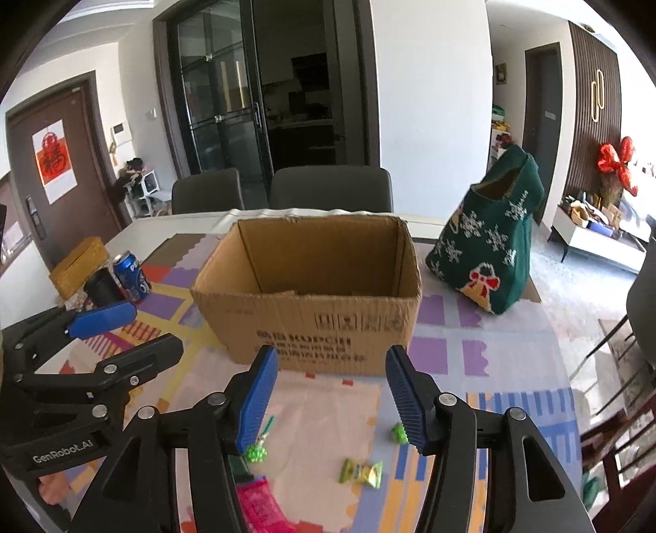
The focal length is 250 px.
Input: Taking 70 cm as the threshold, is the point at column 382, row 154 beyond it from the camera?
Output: Yep.
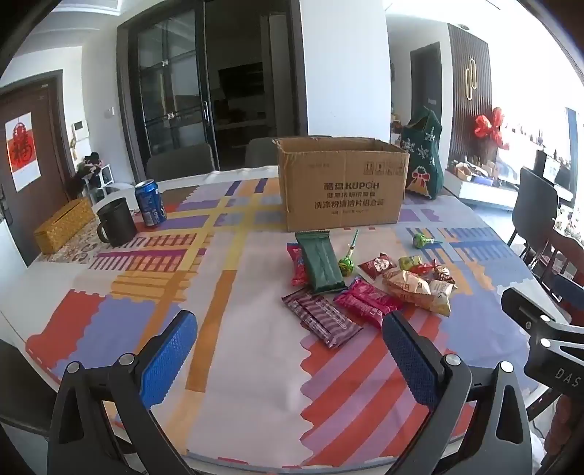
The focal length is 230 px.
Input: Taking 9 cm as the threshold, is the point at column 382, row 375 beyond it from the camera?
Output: Yep.
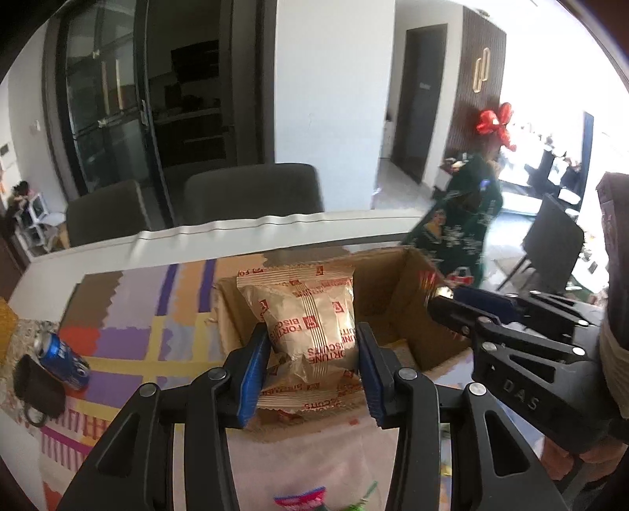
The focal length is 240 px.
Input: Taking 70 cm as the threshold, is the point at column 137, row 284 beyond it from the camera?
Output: Nope.
